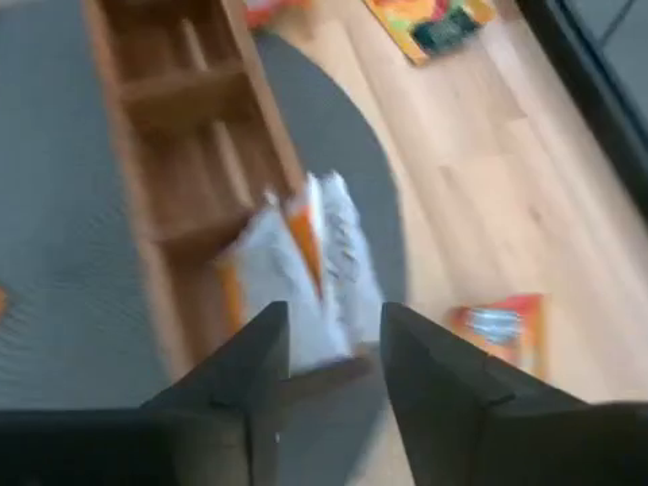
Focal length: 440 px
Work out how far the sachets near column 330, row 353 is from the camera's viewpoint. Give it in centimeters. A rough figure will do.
15 centimeters

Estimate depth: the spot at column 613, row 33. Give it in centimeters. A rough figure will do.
153 centimeters

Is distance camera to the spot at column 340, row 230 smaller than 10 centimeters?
no

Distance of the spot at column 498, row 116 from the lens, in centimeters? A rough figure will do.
29 centimeters

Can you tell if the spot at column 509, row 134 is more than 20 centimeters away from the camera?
yes

